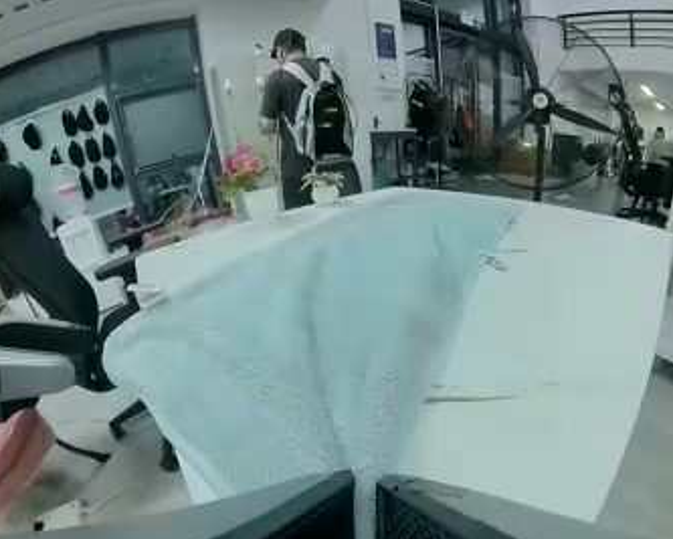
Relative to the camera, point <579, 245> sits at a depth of 32.2 centimetres.
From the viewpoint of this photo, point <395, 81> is 366.2 centimetres away.
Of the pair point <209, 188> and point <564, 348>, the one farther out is point <209, 188>.
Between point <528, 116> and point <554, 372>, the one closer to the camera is point <554, 372>.
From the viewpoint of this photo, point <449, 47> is 427.3 centimetres away.
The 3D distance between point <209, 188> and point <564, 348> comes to 356.8 centimetres.
